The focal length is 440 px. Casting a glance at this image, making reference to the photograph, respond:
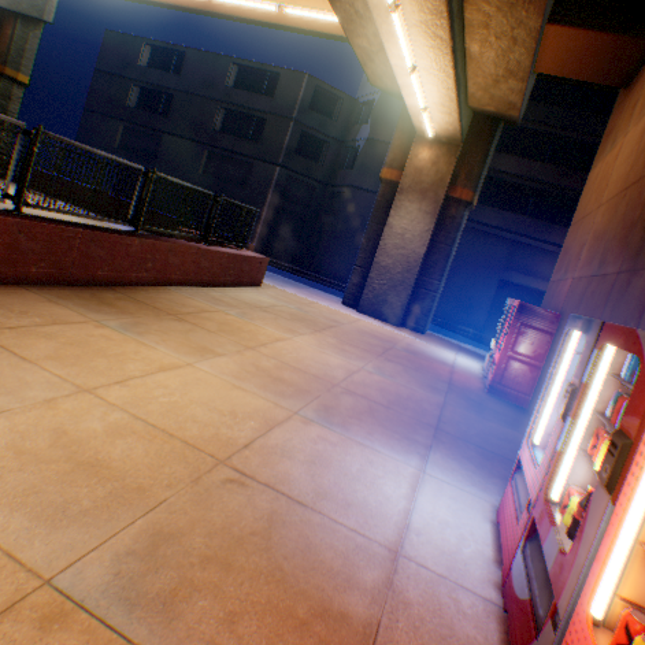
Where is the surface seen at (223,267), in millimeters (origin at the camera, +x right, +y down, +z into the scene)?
(-2431, -1415, 11009)

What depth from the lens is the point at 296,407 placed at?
5267 millimetres

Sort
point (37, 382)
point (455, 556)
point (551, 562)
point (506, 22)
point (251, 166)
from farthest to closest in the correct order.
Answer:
1. point (251, 166)
2. point (506, 22)
3. point (37, 382)
4. point (455, 556)
5. point (551, 562)

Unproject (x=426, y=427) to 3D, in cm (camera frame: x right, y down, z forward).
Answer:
(141, 138, 596)

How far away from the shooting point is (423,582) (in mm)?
3066

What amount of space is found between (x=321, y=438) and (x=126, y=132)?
1335 inches

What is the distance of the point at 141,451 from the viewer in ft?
11.6

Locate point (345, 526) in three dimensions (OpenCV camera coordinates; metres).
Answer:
(0.18, 1.49, 3.39)

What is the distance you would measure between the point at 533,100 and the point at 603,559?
88.4 ft

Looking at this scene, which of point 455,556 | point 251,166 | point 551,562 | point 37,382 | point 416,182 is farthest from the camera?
point 251,166

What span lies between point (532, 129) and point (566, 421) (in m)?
24.4

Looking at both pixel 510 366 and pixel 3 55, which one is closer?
pixel 510 366

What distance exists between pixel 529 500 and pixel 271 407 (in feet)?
9.02

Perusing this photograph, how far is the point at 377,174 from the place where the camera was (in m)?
25.3

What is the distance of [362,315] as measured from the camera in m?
14.3

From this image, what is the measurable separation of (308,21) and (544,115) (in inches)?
645

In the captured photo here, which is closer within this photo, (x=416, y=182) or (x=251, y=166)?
(x=416, y=182)

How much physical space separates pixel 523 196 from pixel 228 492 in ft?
81.0

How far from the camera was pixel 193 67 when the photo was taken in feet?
95.2

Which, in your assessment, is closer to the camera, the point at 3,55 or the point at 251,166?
the point at 3,55

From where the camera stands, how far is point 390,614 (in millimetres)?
2726

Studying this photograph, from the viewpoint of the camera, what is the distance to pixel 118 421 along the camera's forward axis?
151 inches

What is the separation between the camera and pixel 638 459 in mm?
1845
